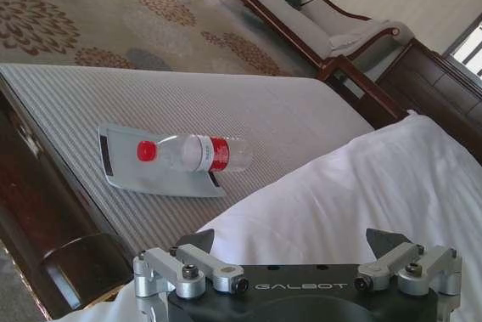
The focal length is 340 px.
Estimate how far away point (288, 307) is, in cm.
10.7
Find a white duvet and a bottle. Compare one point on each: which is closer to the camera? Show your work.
White duvet: at (402, 177), depth ~ 68.8 cm
Bottle: at (182, 152), depth ~ 54.1 cm
Comparison: 54.1 < 68.8
Closer to the camera: bottle
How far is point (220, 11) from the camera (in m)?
3.136
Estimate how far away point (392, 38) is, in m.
2.795
